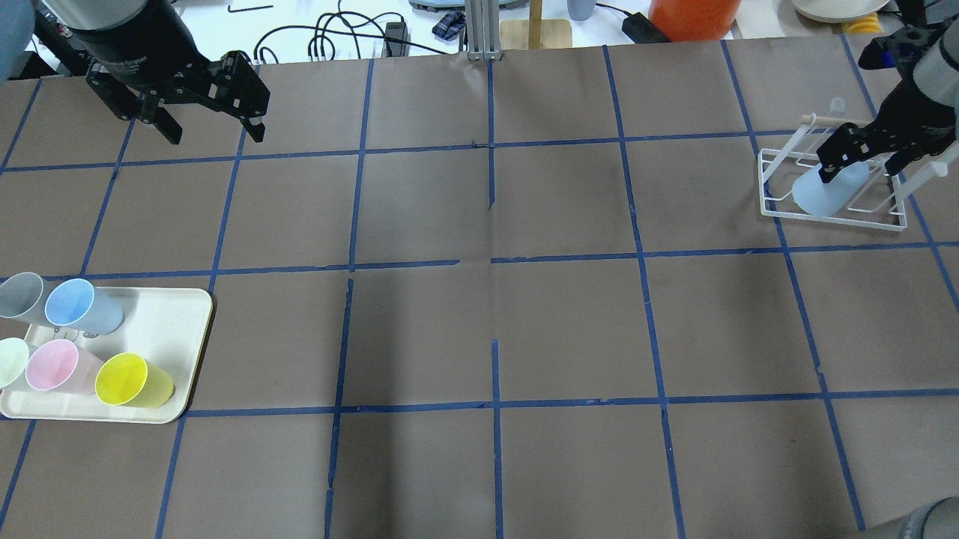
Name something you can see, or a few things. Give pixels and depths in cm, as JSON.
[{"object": "aluminium frame post", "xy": [482, 16], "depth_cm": 97.2}, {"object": "grey plastic cup", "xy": [23, 295], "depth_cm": 85.2}, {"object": "pink plastic cup", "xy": [55, 365], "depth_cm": 80.3}, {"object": "orange bucket with lid", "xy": [682, 21], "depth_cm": 109.9}, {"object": "beige plate", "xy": [820, 10], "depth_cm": 114.0}, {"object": "green plastic cup", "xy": [14, 351], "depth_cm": 80.3}]
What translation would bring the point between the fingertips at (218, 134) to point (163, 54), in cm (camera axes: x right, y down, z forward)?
2.2, -3.2, -13.2
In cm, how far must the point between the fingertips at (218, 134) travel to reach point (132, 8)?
17.8
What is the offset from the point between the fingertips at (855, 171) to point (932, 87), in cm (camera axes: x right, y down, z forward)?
-4.7, -5.5, -17.6
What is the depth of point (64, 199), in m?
0.991
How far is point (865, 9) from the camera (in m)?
1.112
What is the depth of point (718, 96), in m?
0.996
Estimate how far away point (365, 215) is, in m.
0.938
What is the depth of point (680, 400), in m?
0.772
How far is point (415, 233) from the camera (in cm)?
91.4
